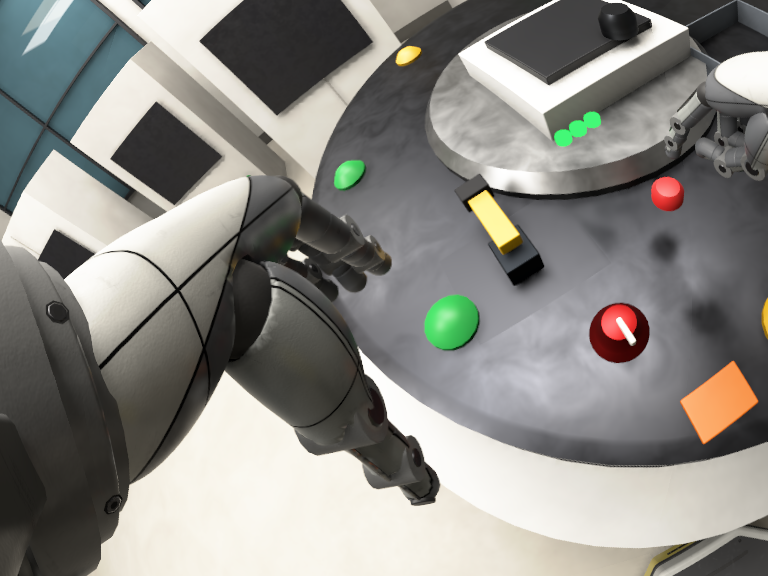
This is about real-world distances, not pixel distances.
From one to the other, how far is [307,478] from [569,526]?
1333 millimetres

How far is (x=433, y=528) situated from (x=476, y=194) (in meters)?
1.18

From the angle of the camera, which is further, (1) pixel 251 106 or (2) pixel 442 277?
(1) pixel 251 106

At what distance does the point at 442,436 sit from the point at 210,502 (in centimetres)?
184.4

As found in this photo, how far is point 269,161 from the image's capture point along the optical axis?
2.69 metres

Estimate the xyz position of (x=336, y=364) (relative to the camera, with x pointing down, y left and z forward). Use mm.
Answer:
(19, 12, 95)

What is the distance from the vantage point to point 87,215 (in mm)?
2115

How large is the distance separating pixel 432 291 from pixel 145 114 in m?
2.29

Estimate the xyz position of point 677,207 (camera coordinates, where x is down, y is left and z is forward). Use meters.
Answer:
(-0.080, -0.291, 0.308)

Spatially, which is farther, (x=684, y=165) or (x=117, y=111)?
(x=117, y=111)

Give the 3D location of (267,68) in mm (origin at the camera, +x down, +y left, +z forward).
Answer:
(-1070, 568, 1652)

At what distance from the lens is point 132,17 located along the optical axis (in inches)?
83.88

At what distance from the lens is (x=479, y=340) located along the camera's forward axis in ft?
1.43

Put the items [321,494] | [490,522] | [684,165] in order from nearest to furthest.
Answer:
[684,165], [490,522], [321,494]

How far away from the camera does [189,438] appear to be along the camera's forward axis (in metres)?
2.11

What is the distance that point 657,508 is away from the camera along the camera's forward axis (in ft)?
1.21

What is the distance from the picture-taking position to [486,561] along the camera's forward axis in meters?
1.02

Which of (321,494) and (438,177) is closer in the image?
(438,177)

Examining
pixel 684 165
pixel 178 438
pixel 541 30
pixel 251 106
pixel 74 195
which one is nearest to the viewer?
pixel 178 438

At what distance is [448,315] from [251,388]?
36.6cm

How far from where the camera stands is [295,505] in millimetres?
1505

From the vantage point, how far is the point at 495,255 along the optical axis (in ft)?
1.43

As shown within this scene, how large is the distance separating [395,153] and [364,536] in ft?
4.37
